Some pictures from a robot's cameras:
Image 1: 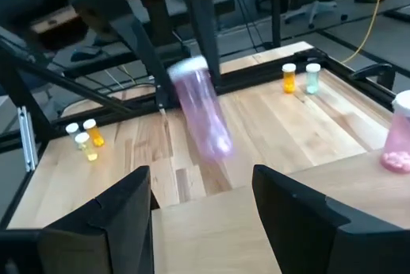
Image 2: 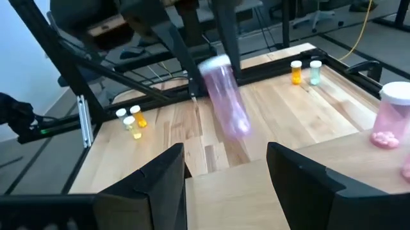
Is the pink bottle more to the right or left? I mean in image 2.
right
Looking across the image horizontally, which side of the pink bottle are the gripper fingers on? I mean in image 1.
left
